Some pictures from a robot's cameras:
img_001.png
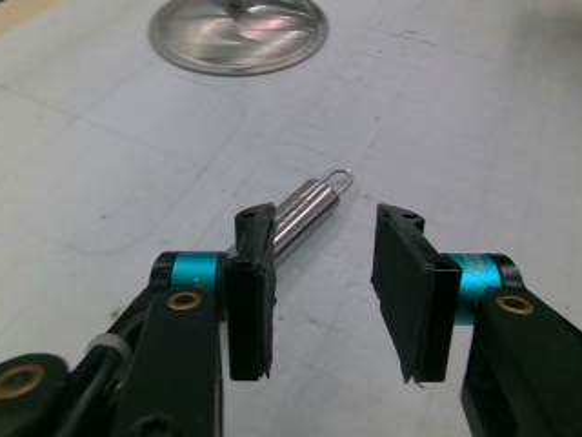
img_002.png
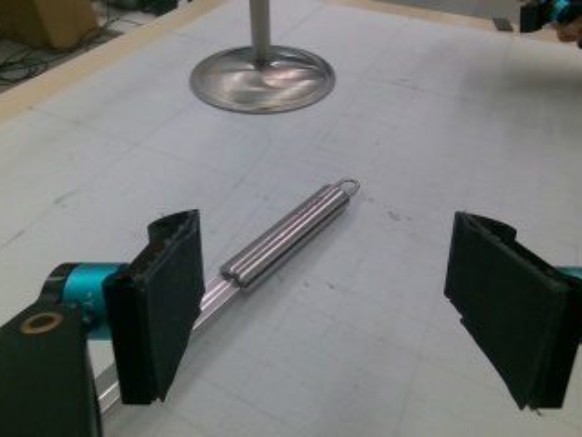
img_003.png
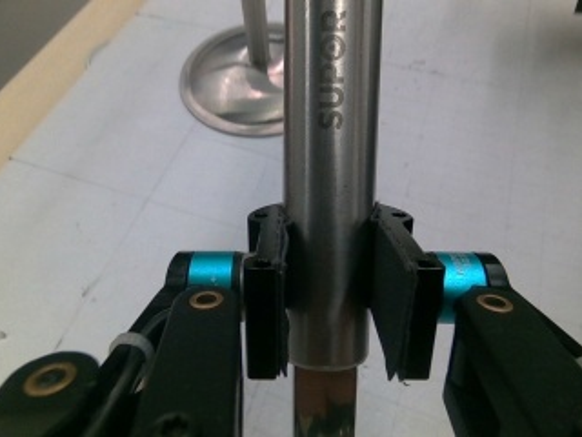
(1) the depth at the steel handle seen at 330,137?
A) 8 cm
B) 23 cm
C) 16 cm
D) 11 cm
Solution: A
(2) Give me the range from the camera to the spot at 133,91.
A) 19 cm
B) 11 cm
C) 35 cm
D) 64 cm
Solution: C
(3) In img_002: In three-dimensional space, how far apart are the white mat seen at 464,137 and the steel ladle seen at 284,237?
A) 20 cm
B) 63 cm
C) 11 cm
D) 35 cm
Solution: A
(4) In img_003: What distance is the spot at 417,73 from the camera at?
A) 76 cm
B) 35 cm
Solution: B
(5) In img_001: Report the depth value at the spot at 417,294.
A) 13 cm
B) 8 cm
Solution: B
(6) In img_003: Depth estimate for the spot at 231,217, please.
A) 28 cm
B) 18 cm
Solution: A
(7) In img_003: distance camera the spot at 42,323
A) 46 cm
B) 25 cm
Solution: B
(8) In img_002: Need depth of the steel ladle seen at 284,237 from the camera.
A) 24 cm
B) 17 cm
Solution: A
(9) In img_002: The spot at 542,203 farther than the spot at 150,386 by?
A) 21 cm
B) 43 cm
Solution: A
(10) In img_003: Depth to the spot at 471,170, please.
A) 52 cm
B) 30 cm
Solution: B
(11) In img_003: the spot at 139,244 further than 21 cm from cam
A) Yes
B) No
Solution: A
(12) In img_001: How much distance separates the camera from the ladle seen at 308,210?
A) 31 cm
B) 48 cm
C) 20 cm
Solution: C
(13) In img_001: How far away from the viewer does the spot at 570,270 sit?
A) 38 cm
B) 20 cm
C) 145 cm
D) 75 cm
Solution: B
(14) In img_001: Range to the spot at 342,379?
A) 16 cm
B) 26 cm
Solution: A
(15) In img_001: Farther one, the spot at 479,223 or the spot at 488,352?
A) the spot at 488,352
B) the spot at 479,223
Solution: B
